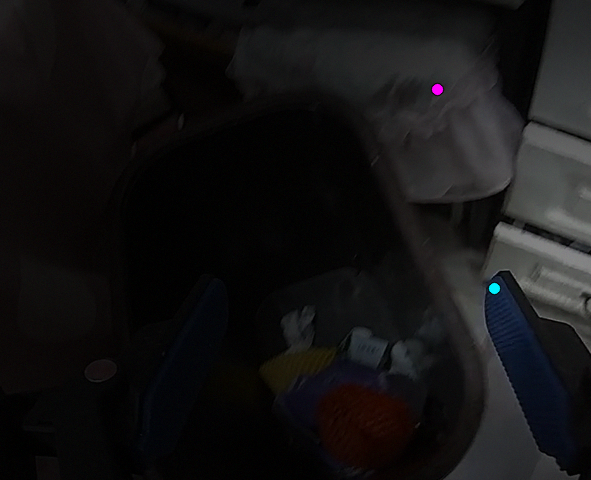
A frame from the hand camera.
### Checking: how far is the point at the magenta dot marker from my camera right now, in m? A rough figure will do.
0.40 meters

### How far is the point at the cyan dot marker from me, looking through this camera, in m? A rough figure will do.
0.11 meters

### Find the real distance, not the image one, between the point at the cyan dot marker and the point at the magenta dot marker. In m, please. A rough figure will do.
0.34 meters

